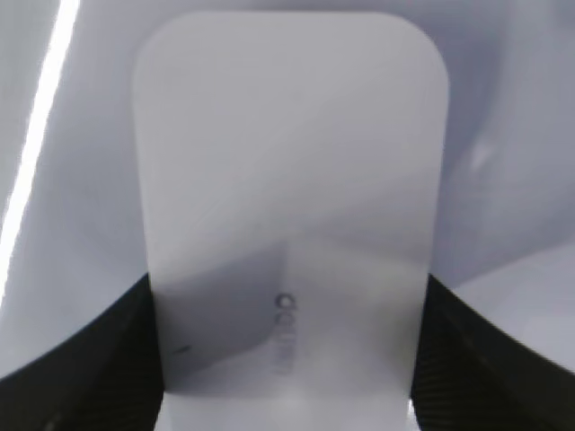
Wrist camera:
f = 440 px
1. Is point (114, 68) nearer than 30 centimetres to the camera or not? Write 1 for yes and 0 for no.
1
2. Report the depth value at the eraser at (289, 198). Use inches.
Estimated at 3.6 inches.
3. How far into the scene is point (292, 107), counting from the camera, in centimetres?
It's roughly 8.5 centimetres from the lens.
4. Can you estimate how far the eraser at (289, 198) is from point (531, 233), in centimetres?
My estimate is 8.2 centimetres.
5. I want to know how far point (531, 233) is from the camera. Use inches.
Roughly 5.1 inches.
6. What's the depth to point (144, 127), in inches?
The camera is 3.4 inches from point (144, 127).
